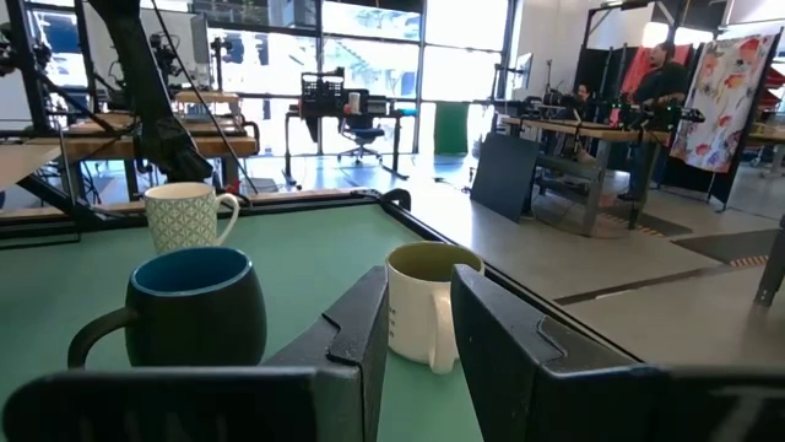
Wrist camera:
### How far away is the white mug at (421, 262) from the hand's fingertips? Answer in a sentence.
The gap is 0.306 metres.

### How far away is the blue mug at (191, 318) from the hand's fingertips? Answer in a sentence.
The gap is 0.203 metres.

